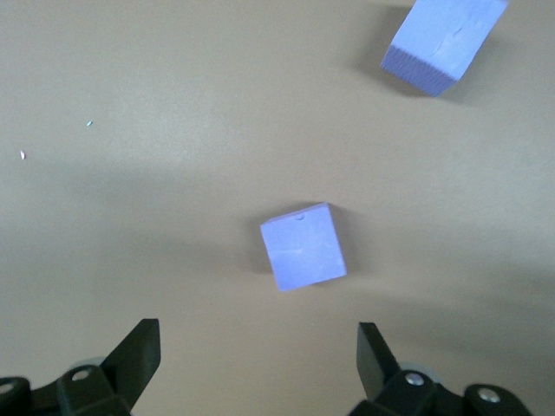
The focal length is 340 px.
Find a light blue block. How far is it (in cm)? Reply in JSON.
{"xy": [303, 249], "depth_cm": 28.1}
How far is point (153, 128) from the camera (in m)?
0.35
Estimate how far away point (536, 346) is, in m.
0.32
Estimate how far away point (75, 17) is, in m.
0.35
